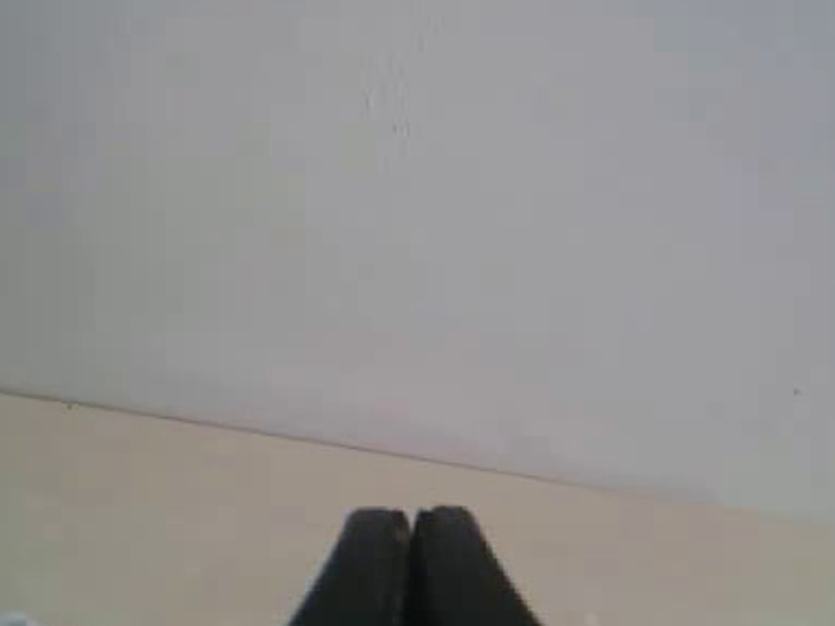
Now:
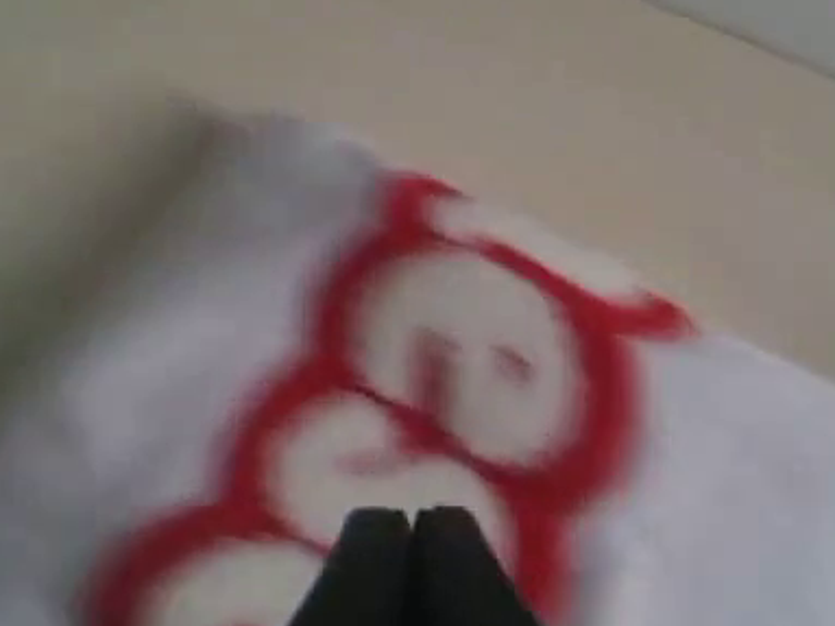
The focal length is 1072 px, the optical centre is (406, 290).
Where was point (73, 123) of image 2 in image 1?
out of view
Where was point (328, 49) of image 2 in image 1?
[5, 535]
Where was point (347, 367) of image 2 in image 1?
out of view
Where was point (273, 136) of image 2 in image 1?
out of view
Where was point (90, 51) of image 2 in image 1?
out of view
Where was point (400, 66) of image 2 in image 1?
[62, 534]
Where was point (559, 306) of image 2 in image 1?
out of view
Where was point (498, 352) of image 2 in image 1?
out of view
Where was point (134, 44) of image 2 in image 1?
out of view
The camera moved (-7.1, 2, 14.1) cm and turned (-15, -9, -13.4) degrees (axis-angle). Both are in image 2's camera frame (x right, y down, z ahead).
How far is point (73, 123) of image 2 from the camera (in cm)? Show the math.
In image 1: out of view, so can't triangulate
Estimated depth ≈ 28.2 cm
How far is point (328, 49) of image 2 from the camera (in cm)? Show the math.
In image 1: (5, 535)
Lens distortion: small
With the camera's turn undone = (5, 535) rotated by (15, 9, 13.4) degrees = (181, 173)
Parallax in x = 181 - 328 = -147 px
Pixels from centre = 181 - 406 = -225 px
Depth = (focal length * move right - pixels from centre * move ahead) / parallax = (1072 * (-7.1) - (-225) * 14.1) / (-147) = (-7611.2 - (-3172.5)) / (-147) = -4438.7 / (-147) = 30.2 cm
